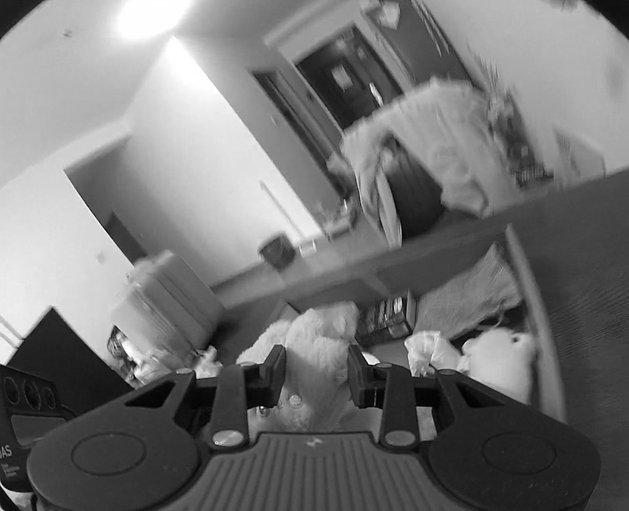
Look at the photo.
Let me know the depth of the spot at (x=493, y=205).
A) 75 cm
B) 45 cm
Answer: A
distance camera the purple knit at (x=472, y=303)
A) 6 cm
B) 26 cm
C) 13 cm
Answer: B
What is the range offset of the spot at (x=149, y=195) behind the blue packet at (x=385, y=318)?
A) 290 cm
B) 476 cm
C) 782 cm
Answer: A
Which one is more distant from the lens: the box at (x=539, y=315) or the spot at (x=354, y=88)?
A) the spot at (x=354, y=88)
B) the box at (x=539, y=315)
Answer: A
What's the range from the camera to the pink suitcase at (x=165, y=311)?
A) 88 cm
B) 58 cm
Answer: B
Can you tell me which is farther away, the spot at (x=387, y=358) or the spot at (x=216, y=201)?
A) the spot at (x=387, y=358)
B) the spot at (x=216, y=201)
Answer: B
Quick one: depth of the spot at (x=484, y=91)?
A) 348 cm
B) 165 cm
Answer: B
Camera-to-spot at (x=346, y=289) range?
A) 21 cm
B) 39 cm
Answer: B
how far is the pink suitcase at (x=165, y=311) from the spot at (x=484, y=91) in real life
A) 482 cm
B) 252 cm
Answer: B
